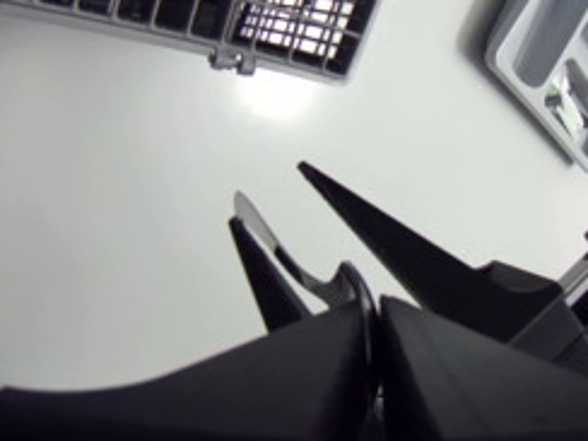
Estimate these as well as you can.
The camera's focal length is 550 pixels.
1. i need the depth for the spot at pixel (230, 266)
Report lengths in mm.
Its depth is about 388 mm.
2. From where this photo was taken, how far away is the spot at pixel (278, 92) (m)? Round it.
Approximately 0.35 m.
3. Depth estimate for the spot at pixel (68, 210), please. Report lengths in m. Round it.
Maybe 0.31 m.
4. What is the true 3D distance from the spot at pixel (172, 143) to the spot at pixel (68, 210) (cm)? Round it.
About 8 cm apart.
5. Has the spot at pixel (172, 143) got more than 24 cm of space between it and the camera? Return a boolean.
true
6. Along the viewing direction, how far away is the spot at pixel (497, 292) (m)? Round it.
It's roughly 0.14 m from the lens.
